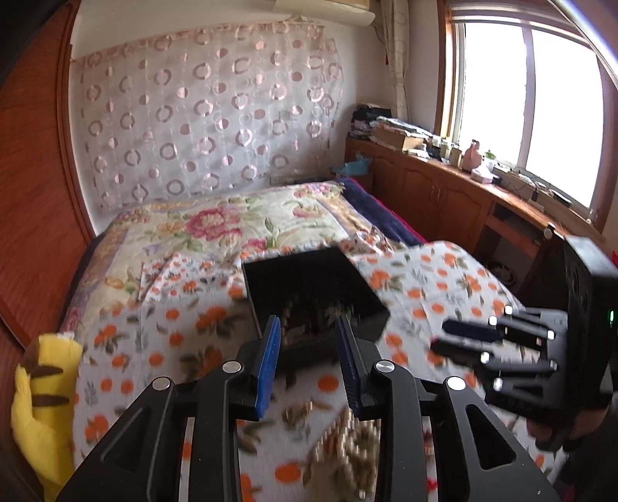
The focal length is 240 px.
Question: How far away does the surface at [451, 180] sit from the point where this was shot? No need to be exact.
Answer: 120cm or so.

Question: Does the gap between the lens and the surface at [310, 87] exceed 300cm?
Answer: No.

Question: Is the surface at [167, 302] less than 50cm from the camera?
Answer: Yes.

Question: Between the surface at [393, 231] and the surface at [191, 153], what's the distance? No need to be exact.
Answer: That's roughly 163cm.

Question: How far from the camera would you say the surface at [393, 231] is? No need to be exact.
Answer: Depth: 100cm.

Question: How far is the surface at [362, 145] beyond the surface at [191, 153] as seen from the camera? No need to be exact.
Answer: Approximately 27cm.

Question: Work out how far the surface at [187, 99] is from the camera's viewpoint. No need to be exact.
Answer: 133cm from the camera.

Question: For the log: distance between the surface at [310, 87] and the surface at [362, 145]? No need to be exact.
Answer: I'd say 70cm.

